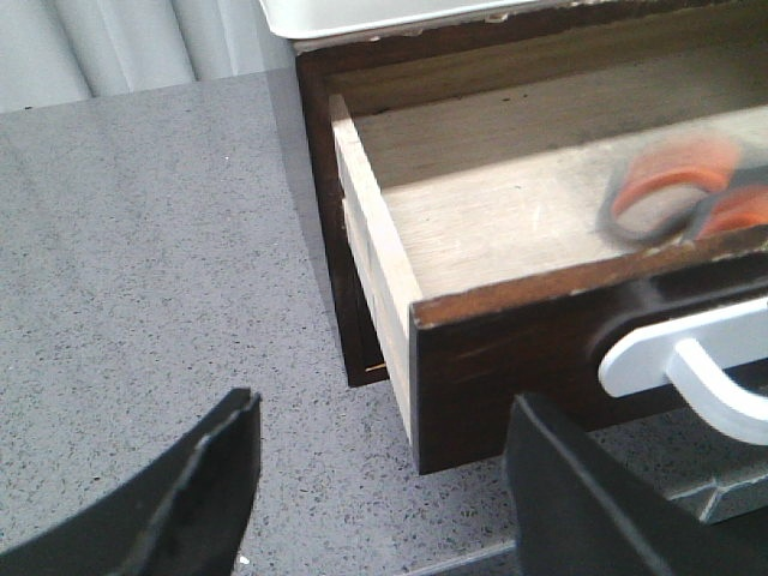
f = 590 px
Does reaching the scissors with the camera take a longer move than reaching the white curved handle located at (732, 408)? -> yes
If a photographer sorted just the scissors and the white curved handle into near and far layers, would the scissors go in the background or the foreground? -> the background
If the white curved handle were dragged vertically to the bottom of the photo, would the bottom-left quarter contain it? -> no
